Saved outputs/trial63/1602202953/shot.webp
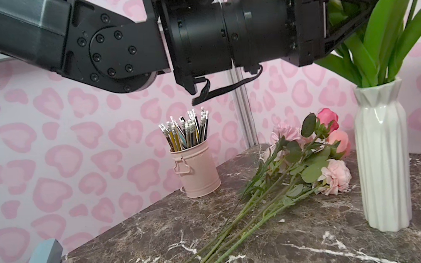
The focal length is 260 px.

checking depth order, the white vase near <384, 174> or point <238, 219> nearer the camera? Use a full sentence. The nearer to the camera, of the white vase near <384, 174> and point <238, 219>, is the white vase near <384, 174>.
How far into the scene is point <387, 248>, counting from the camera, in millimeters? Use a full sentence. Point <387, 248> has a depth from the camera of 279 millimeters.
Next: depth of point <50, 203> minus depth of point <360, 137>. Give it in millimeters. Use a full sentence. The camera's distance to point <50, 203> is greater than its distance to point <360, 137> by 350 millimeters.
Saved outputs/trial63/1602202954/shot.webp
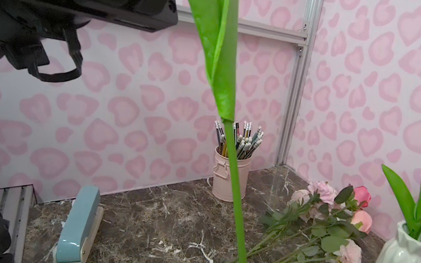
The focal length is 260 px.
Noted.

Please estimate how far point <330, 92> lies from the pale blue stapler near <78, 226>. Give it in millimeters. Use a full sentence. As the crow flies, point <330, 92> to the pale blue stapler near <78, 226> is 702 millimeters.
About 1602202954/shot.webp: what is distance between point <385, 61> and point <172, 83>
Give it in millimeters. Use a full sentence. From point <385, 61> to point <172, 83> it is 540 millimeters.
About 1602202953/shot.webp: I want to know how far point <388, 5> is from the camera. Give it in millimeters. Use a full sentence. Measured from the camera, point <388, 5> is 238 millimeters away.
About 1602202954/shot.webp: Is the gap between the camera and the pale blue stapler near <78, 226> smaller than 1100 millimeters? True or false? True
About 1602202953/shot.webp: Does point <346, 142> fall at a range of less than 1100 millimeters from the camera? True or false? True
